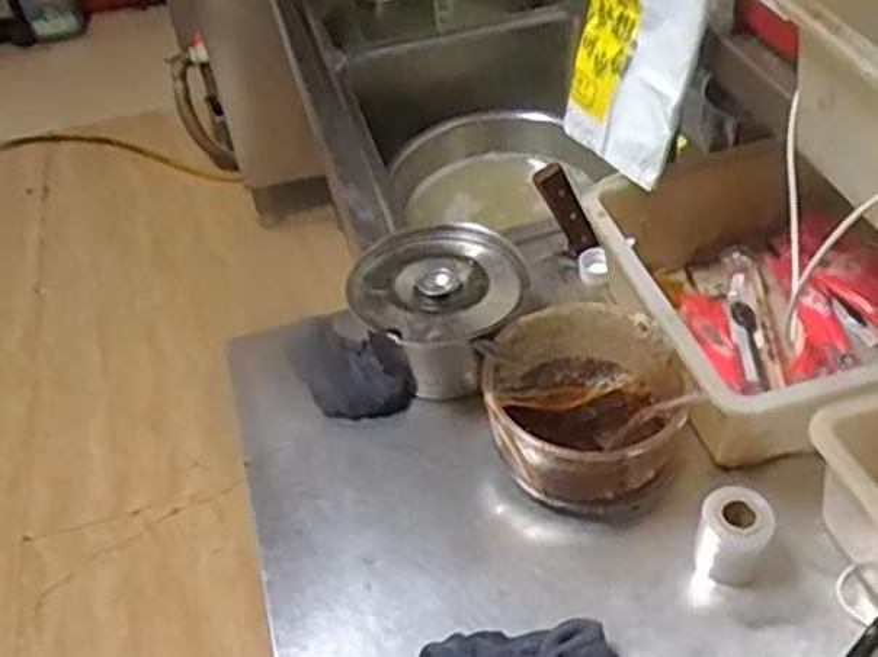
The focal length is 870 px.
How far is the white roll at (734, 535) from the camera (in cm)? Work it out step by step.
Edges: (734, 485), (734, 586)
True span ≈ 8.2 cm
Span in pixels = 586 - 485 = 101 px
Depth = focal length × true span / span in pixels = 870 × 8.2 / 101 = 70.6 cm
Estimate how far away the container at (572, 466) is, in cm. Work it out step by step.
Edges: (583, 301), (583, 512)
True span ≈ 18.9 cm
Span in pixels = 512 - 301 = 211 px
Depth = focal length × true span / span in pixels = 870 × 18.9 / 211 = 77.9 cm
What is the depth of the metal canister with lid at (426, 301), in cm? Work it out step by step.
Edges: (345, 295), (528, 295)
True span ≈ 18.5 cm
Span in pixels = 528 - 345 = 183 px
Depth = focal length × true span / span in pixels = 870 × 18.5 / 183 = 88.0 cm
